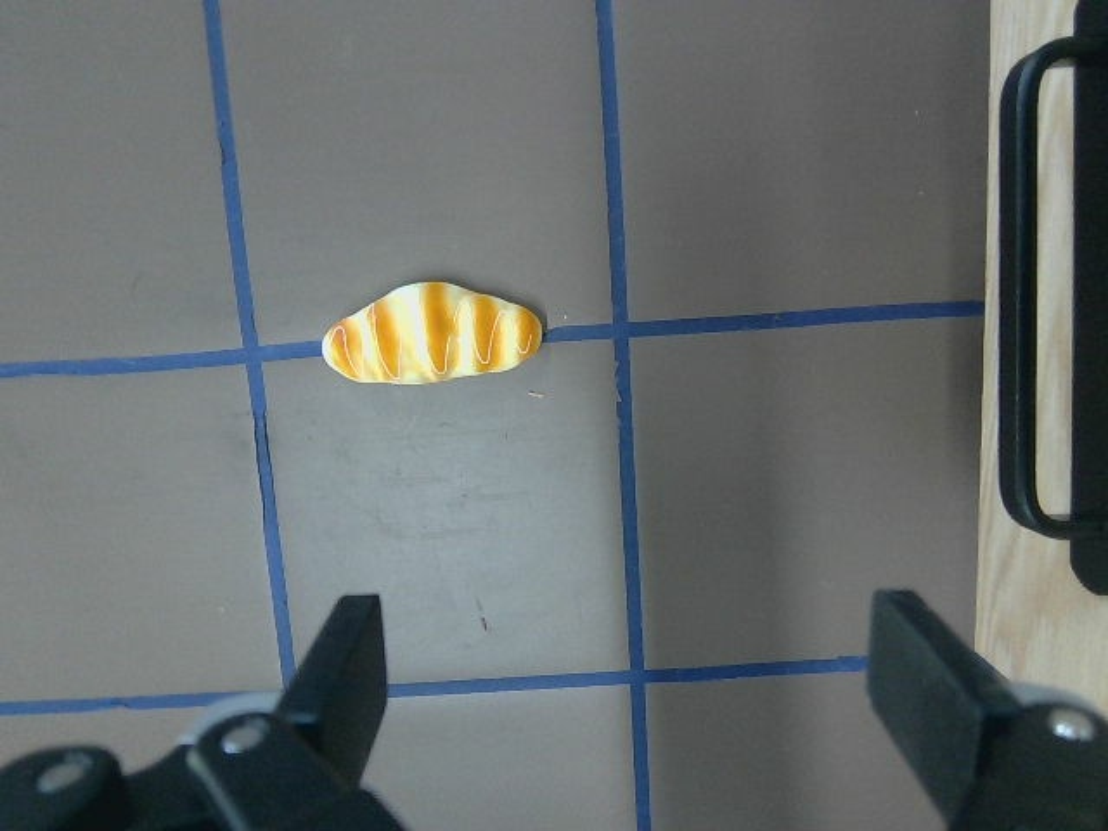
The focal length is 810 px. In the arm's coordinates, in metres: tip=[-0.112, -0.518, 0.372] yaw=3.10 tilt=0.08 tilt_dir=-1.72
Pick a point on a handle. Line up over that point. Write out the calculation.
Handle: pixel (1017, 329)
Where the gripper would land: (594, 402)
Error right in the image ~ 0.162 m
Error up in the image ~ 0.049 m
Image right, in the arm's axes = (cos(yaw), sin(yaw)) = (cos(3.10), sin(3.10)) = (-0.999, 0.042)
Image up, in the arm's axes = (-sin(yaw), cos(yaw)) = (-0.042, -0.999)
Move = error right * image right + error up * image up = 0.162 * (-0.999, 0.042) + 0.049 * (-0.042, -0.999) = (-0.164, -0.042) m
Goal = tip + move = (-0.112, -0.518) + (-0.164, -0.042) = (-0.276, -0.560) m
Distance to move = sqrt((-0.164)**2 + (-0.042)**2) = 0.169 m
Lined up already (within 0.02 m)? 0.169 >= 0.02, so no
